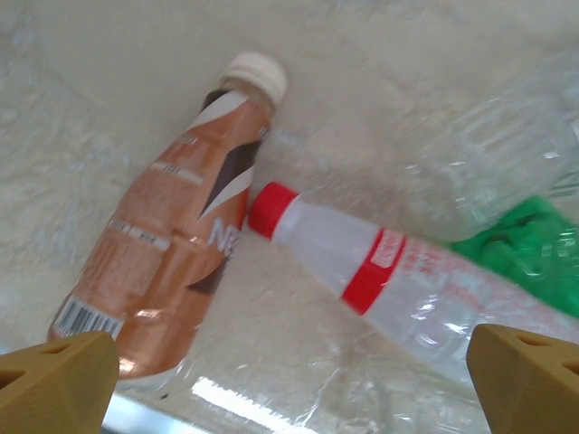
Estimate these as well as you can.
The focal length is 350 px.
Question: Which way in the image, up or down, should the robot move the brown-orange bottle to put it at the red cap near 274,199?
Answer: Up.

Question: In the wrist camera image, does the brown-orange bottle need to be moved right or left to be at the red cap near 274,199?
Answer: Right.

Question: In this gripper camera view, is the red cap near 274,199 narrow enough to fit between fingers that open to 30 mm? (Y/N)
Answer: Y.

